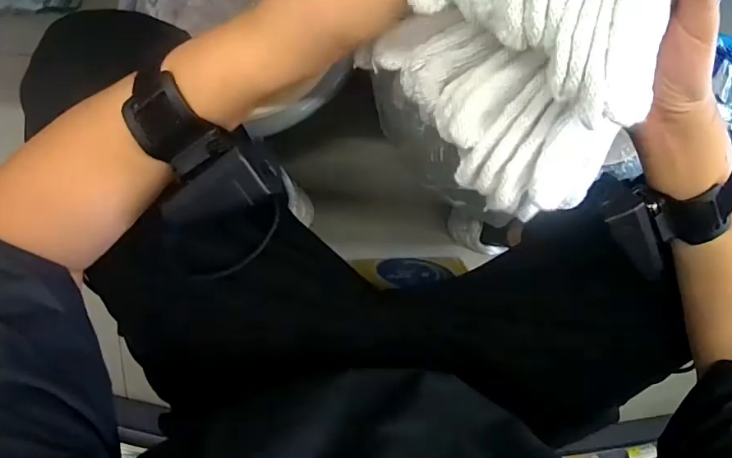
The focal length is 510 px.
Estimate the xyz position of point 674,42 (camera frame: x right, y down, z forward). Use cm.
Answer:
(16.0, -9.1, 21.1)

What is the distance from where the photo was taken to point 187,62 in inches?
8.98

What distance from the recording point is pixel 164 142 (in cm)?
24.6

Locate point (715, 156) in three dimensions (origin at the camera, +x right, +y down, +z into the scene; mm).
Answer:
(212, -35, 251)

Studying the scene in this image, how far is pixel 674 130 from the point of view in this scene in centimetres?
25.3

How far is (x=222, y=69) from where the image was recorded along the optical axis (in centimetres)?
22.5

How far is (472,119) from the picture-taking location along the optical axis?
197 millimetres

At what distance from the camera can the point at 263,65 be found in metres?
0.22

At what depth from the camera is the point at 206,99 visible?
9.14 inches

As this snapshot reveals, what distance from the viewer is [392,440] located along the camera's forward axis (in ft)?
0.96

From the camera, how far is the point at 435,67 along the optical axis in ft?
0.72
